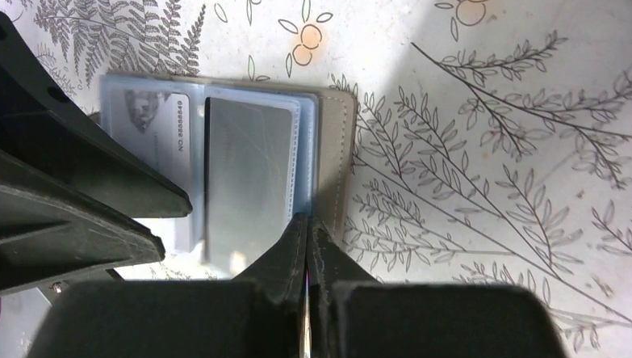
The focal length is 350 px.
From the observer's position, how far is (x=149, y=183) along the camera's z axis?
0.166 metres

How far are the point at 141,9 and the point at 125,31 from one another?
0.019 meters

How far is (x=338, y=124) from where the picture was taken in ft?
0.464

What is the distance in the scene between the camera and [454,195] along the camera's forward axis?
0.423 ft

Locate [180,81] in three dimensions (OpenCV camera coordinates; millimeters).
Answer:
(-71, -51, 179)

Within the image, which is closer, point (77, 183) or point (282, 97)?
point (282, 97)

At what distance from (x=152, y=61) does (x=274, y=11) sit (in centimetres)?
8.3

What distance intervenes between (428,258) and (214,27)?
13.9cm

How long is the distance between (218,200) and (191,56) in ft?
0.238

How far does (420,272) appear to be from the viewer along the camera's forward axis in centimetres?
14.4

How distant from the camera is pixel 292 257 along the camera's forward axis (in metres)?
0.094

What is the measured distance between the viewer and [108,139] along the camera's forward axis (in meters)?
0.163

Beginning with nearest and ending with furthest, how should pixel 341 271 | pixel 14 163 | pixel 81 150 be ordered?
pixel 341 271 < pixel 14 163 < pixel 81 150

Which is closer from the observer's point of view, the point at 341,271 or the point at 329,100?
the point at 341,271

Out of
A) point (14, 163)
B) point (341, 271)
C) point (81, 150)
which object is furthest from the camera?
point (81, 150)

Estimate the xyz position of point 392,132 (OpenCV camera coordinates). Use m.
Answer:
(0.029, -0.017, 0.133)

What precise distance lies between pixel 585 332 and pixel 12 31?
0.259 metres

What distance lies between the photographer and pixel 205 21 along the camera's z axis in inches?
6.35

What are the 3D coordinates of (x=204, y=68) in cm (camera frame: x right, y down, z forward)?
(-5.5, -5.4, 16.9)

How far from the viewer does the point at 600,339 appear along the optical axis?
4.68 inches

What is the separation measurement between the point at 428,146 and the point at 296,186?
5.4 centimetres

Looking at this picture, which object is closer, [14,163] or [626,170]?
[626,170]

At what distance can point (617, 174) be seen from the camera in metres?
0.104
